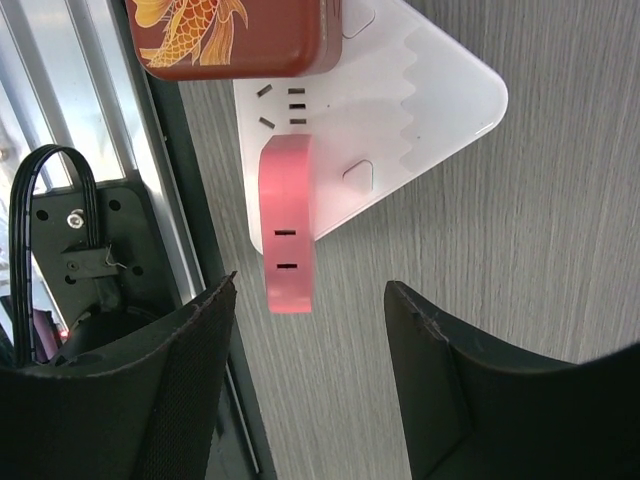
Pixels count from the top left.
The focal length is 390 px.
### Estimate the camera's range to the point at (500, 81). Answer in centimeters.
approximately 15.4 centimeters

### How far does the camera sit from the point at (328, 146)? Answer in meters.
approximately 0.171 meters

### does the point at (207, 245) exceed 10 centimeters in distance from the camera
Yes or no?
yes

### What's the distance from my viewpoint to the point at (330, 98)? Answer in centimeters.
approximately 16.2 centimeters

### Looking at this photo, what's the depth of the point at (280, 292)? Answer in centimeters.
approximately 13.8 centimeters

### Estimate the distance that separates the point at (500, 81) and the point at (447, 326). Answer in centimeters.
approximately 10.8 centimeters

